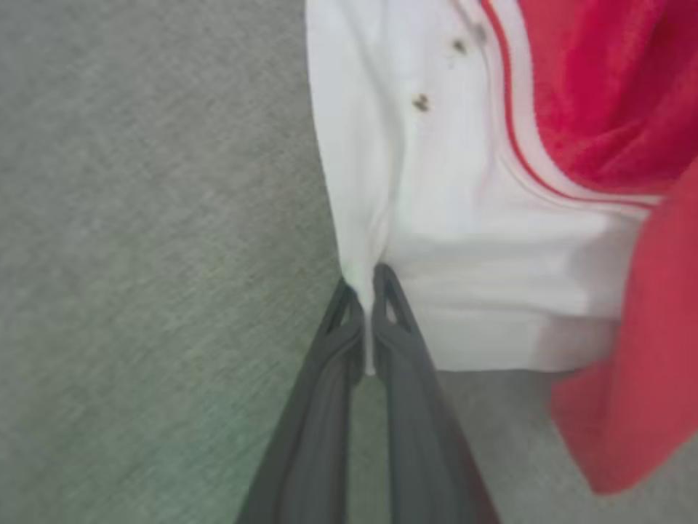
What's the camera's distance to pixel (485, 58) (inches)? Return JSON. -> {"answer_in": 3.7}
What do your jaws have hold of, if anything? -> The edge of some white fabric
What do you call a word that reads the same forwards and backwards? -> A palindrome
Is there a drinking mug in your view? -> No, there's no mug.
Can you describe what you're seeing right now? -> I see my dark gripper jaws closed on the edge of a red and white piece of cloth, above a plain grey-green surface.
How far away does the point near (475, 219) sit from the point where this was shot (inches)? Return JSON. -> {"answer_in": 3.6}
